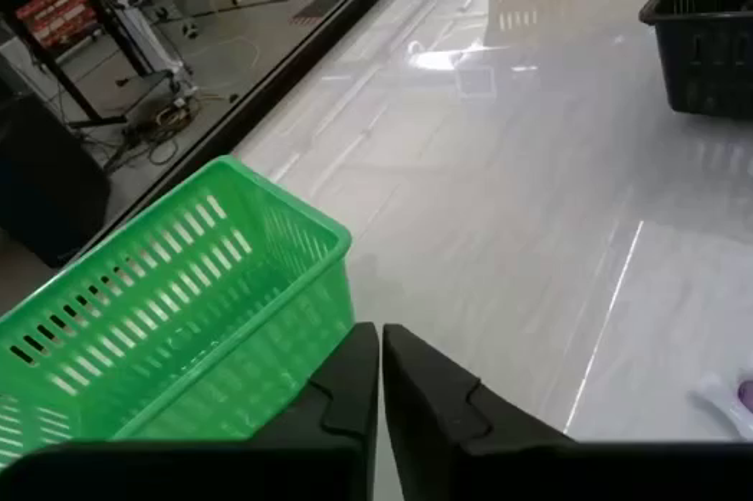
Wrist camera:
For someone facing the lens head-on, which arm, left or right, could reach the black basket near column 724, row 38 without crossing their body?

left

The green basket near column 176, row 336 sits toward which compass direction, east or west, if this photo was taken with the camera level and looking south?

east

